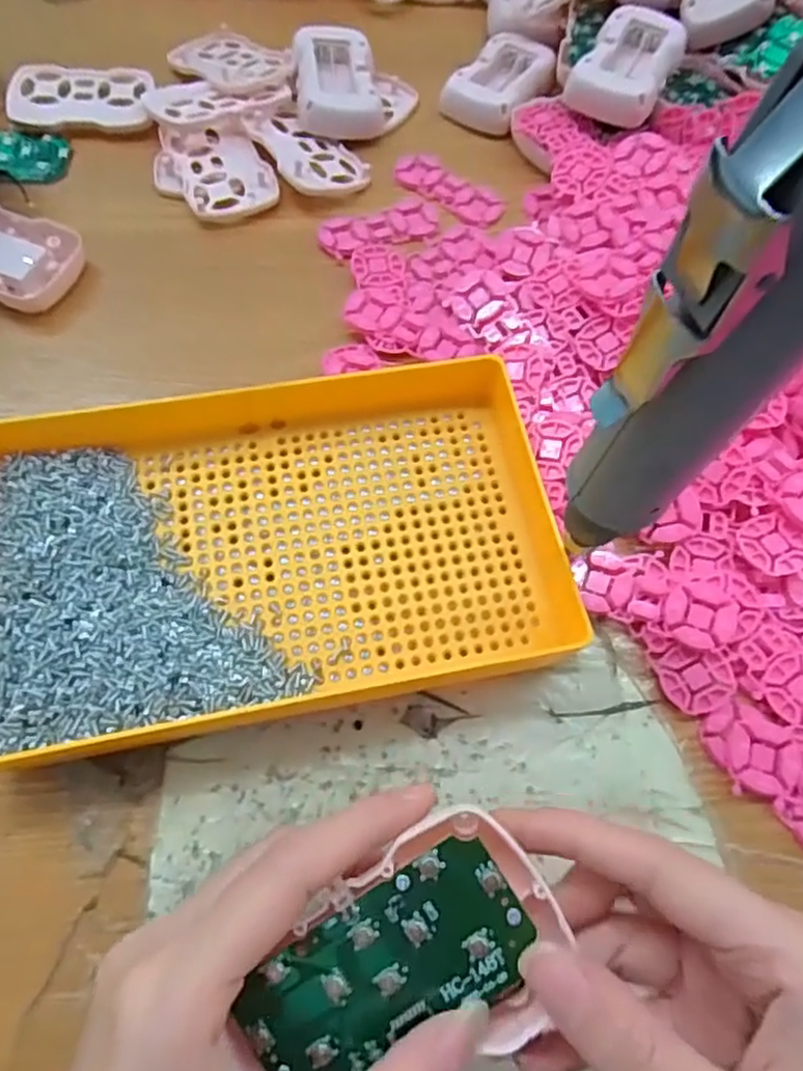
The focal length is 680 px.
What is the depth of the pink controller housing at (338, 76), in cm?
43.7
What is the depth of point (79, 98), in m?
0.425
